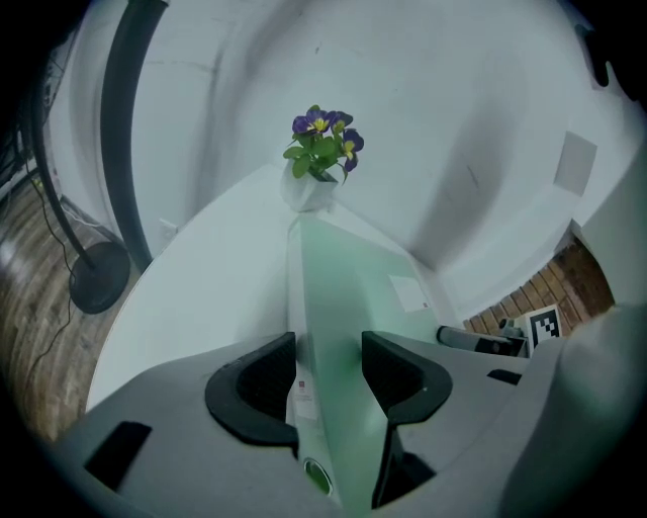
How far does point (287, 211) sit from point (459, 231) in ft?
1.777

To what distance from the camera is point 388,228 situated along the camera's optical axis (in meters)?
0.418

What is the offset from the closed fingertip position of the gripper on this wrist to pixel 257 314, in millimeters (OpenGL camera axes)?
(-70, 4, -15)

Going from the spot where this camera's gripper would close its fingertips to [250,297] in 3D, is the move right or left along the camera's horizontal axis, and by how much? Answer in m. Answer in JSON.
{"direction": "left", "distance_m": 0.079}

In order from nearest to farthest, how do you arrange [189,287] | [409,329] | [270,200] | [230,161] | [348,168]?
[189,287]
[409,329]
[348,168]
[270,200]
[230,161]

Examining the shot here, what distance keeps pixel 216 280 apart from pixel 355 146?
0.222 meters

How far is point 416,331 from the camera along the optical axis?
0.137 metres

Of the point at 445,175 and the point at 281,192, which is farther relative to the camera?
the point at 445,175

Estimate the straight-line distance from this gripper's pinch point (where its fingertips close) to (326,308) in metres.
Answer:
0.021

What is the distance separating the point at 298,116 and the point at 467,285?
2.512 feet

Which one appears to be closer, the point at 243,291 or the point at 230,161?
the point at 243,291

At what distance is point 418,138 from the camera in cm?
25.2

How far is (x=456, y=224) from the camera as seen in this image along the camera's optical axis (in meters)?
0.399

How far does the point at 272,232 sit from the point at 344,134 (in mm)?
155

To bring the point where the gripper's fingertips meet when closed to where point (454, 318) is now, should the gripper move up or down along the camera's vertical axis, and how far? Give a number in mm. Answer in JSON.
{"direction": "down", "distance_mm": 165}

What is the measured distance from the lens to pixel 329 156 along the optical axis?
15.9 cm

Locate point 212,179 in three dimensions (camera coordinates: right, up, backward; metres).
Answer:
(-0.291, 0.201, -0.309)

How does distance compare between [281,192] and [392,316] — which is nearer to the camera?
[392,316]

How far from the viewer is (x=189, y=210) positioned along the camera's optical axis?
0.362 meters

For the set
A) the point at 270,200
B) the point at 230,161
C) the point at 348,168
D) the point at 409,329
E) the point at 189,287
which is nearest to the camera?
the point at 189,287

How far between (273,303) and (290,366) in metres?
0.071

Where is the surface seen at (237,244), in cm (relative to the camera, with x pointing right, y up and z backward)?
(-9.6, 1.5, -14.8)

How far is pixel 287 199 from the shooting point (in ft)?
0.744

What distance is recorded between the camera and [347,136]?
16.2 cm

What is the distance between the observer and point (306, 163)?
0.164 m

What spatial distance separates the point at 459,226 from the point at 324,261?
529 mm

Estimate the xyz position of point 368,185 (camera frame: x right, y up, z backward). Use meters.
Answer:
(0.098, 0.173, -0.337)
